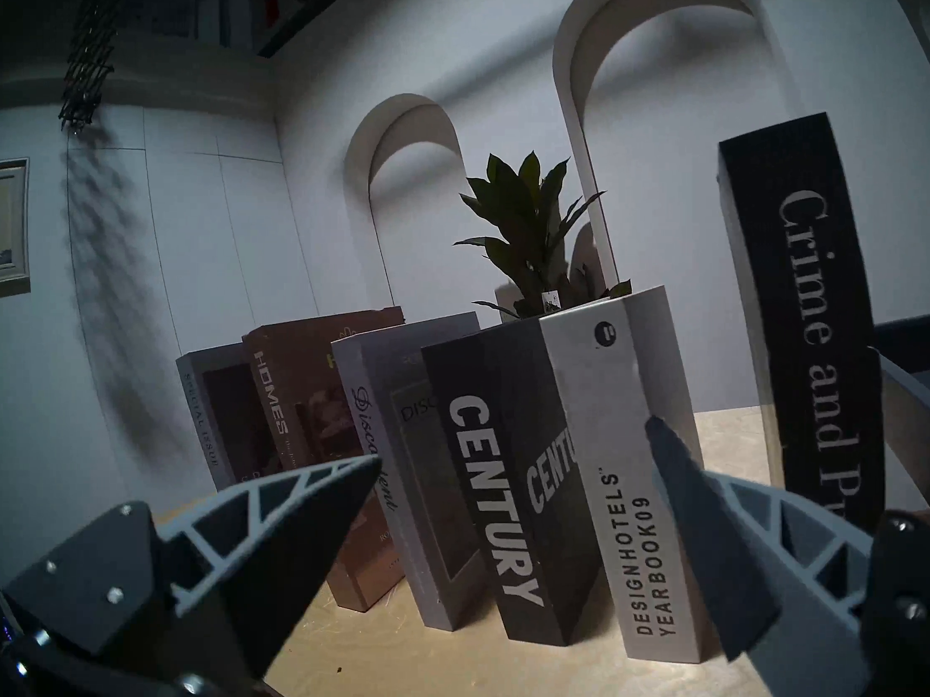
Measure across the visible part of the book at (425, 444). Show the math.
Actual size ~ 24.3 cm
Edge pixels: (403, 325), (459, 623)
Size in the image = sqrt((459 - 403)**2 + (623 - 325)**2) = 303 px
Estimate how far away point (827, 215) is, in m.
0.13
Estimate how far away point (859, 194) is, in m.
1.10
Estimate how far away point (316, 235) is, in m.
2.27
